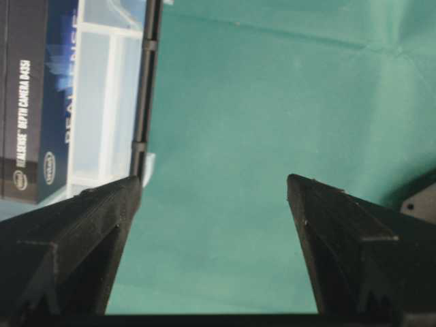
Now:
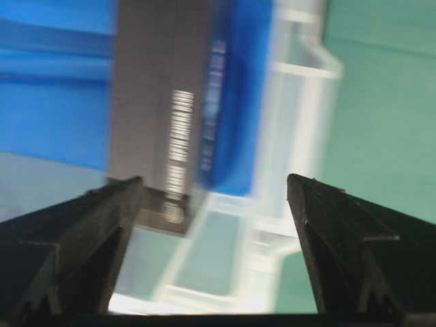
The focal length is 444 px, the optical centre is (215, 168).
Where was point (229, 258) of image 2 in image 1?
hidden
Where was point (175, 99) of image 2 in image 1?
[14, 68]
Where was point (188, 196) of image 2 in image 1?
[35, 163]
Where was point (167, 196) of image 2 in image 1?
[16, 164]
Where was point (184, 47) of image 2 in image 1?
[19, 16]
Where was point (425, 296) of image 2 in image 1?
on the gripper
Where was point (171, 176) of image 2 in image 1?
[18, 144]
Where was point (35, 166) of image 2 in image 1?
out of view
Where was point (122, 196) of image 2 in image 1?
on the gripper
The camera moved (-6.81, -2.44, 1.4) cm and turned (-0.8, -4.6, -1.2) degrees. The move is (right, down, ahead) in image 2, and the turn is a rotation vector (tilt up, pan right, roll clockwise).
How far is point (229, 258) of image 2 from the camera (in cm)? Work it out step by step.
In image 1: hidden, so can't triangulate
Depth ≈ 38.9 cm
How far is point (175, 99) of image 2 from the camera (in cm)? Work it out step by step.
In image 1: (14, 68)
Lens distortion: small
Without the rotation = (14, 68) rotated by (0.8, 4.6, 1.2) degrees = (57, 61)
Shift in x = 57 - 175 = -118 px
Pixels from centre = 57 - 215 = -158 px
Depth = (focal length · move right - pixels from centre · move ahead) / shift = (444 · (-6.81) - (-158) · 1.4) / (-118) = (-3023.64 - (-221.2)) / (-118) = -2802.44 / (-118) = 23.7 cm
